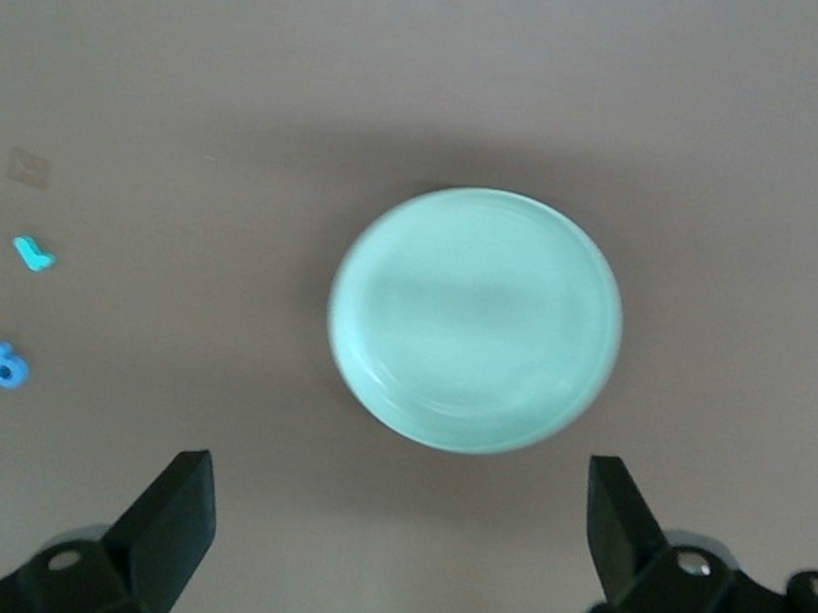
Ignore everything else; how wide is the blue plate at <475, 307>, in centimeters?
I'd put it at 20 cm.
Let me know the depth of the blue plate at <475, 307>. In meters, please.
Estimated at 0.46 m.
